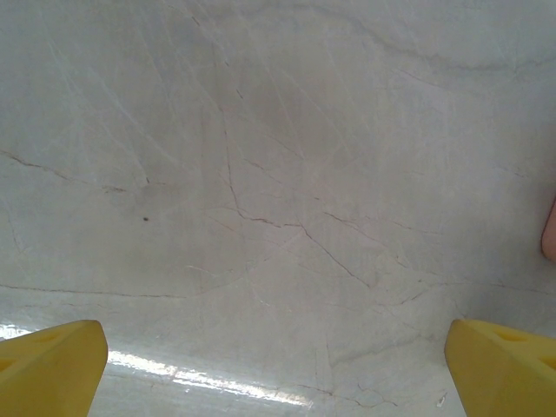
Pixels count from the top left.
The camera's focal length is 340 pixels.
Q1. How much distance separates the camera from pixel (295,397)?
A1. About 19.4 cm

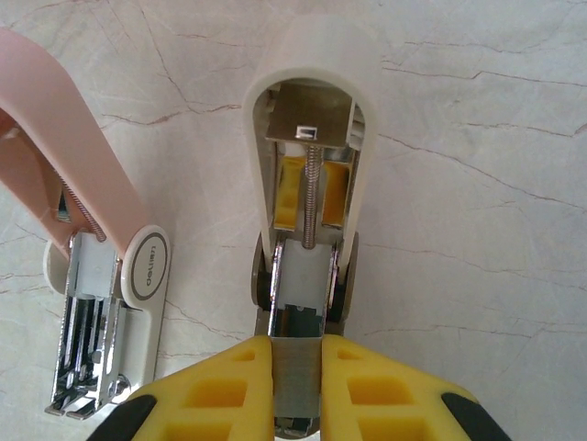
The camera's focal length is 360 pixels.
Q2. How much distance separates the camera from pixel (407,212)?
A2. About 11.6 cm

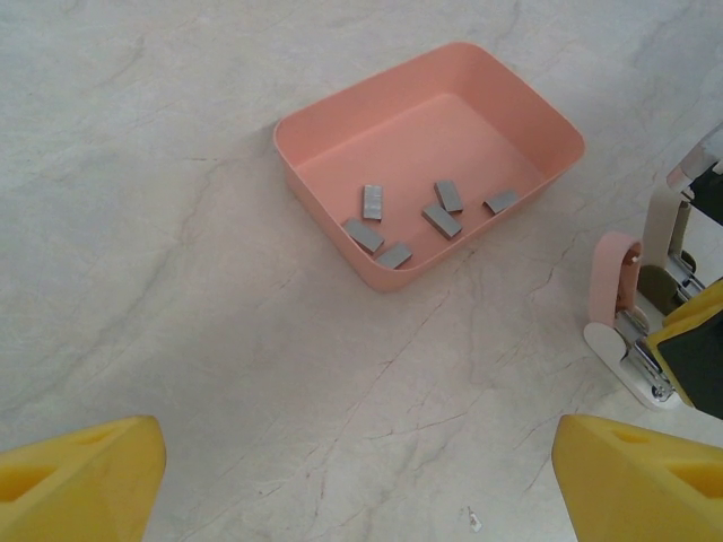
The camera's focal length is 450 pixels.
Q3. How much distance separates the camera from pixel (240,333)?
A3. About 25.9 cm

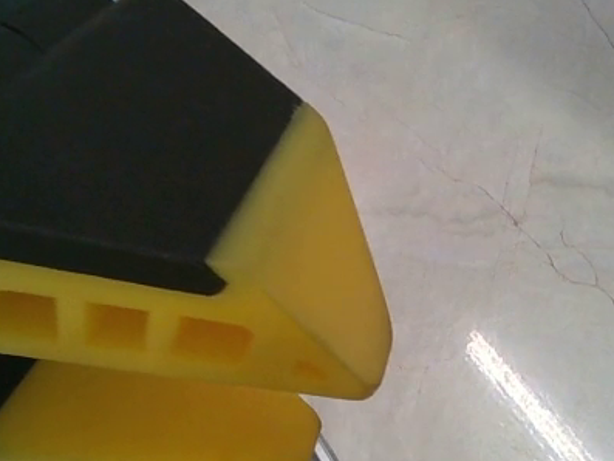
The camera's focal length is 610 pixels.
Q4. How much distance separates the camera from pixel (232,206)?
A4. About 6.9 cm

